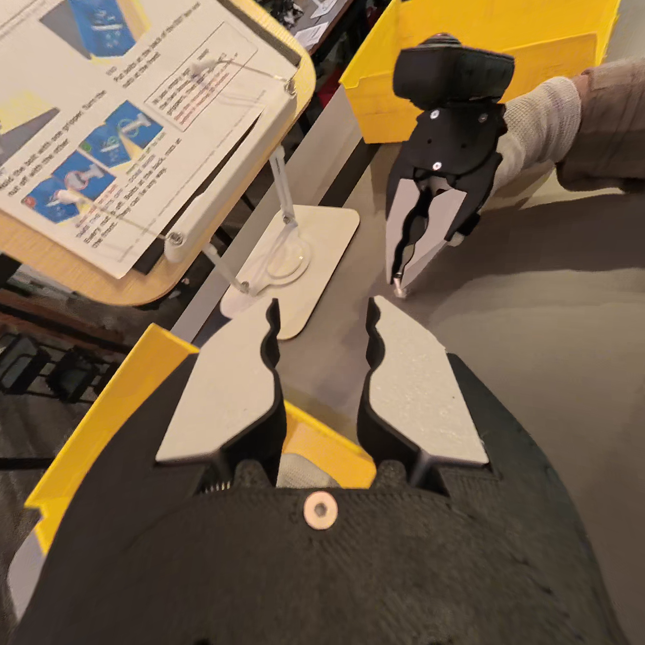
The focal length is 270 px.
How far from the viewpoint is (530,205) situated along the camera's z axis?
1.024ft

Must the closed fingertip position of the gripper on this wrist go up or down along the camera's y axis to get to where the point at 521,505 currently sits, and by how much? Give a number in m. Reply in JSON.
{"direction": "down", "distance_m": 0.046}

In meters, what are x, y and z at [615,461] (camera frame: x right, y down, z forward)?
(0.218, 0.103, 0.202)

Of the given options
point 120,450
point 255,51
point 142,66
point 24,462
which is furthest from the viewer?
point 24,462

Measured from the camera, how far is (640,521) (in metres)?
0.18

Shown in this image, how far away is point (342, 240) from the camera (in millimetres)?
395

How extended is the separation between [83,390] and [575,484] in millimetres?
2289

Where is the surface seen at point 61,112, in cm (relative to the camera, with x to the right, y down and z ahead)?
(-21.6, -17.4, 22.4)

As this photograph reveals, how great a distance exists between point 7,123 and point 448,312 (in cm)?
42.0

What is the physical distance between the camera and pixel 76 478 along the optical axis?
0.969 ft

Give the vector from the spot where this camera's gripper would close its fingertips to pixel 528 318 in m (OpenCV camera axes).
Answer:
(0.201, 0.007, 0.121)

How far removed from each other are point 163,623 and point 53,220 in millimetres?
293

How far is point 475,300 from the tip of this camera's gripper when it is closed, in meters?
0.22

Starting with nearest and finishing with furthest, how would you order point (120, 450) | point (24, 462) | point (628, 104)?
point (120, 450) → point (628, 104) → point (24, 462)

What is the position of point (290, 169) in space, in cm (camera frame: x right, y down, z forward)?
(-6.4, -30.1, 53.2)

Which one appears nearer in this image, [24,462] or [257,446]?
[257,446]

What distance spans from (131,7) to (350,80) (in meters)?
0.28

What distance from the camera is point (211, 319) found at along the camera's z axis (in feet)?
1.43

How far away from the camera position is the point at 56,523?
10.23 inches

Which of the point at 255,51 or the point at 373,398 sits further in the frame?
the point at 255,51

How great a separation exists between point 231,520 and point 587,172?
0.39m

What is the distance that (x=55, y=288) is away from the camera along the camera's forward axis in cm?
294.5

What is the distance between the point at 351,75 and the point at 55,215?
0.42 metres

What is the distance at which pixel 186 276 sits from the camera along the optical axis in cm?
246.7

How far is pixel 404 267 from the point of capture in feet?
0.89

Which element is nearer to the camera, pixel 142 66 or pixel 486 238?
pixel 142 66

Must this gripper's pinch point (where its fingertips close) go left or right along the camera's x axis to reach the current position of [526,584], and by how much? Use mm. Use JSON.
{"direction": "right", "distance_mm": 30}
